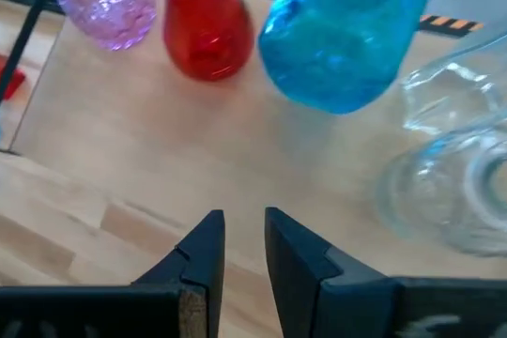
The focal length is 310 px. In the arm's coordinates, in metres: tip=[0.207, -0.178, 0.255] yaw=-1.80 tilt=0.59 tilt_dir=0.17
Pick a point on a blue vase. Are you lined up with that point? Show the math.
Blue vase: pixel (335, 42)
Going straight down, the gripper lands at: (272, 222)
Gap right in the image ≈ 0.038 m
Gap up in the image ≈ 0.078 m
Image right, in the arm's axes = (cos(yaw), sin(yaw)) = (cos(-1.80), sin(-1.80)) = (-0.227, -0.974)
Image up, in the arm's axes = (-sin(yaw), cos(yaw)) = (0.974, -0.227)
Move = gap right × image right + gap up × image up = 0.038 × (-0.227, -0.974) + 0.078 × (0.974, -0.227) = (0.067, -0.055) m
Goal = tip + move = (0.207, -0.178) + (0.067, -0.055) = (0.274, -0.233) m
Distance to move = √(0.067² + (-0.055)²) = 0.087 m
Lined up (within 0.02 m)? 0.087 ≥ 0.02, so no
